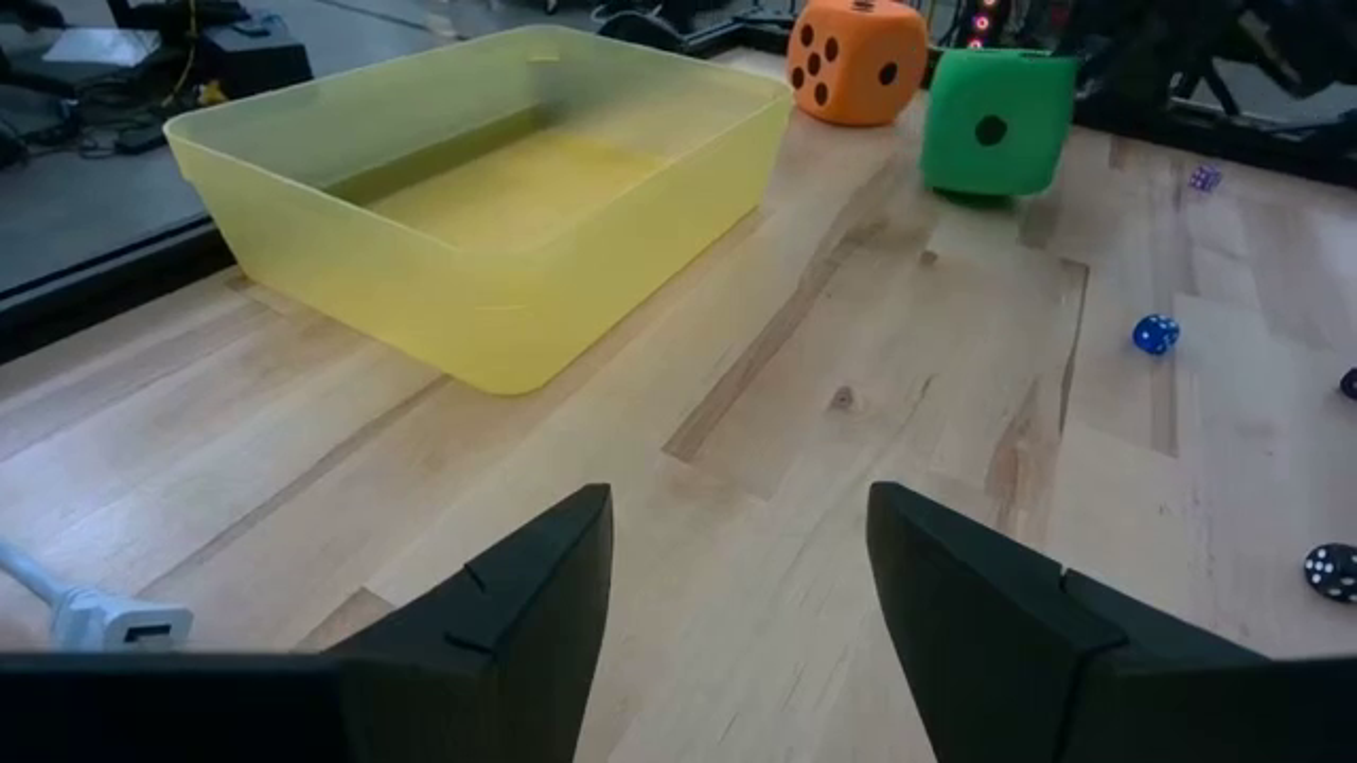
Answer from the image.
To centre the yellow tray located at (473,189) in a zoomed-in view, which direction should the image itself be dragged, right or left?
=> Right
Is a small leftward camera yaw a good way to centre the green die located at (1001,94)?
=> No
